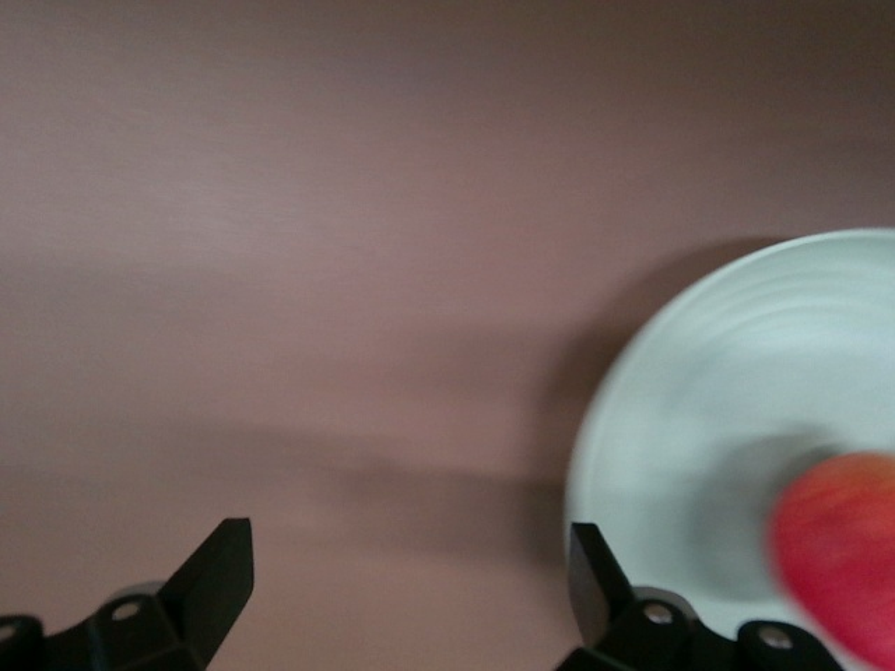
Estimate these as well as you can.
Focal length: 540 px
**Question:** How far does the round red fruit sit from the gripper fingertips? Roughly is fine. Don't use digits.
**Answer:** one hundred sixty-two millimetres

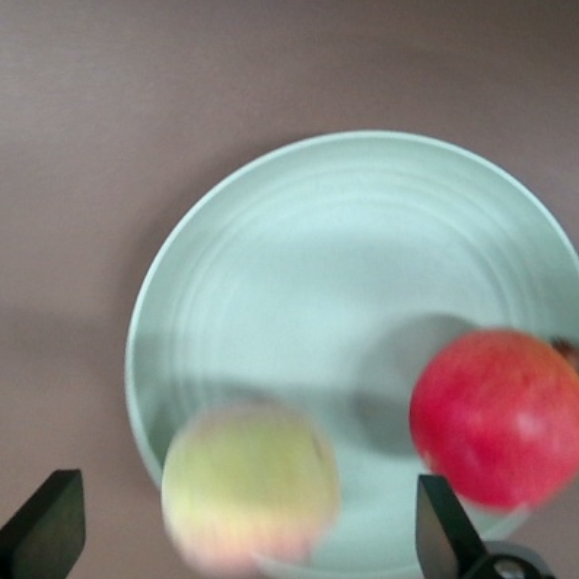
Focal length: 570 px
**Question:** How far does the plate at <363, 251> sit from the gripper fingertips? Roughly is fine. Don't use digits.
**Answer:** one hundred fifty millimetres

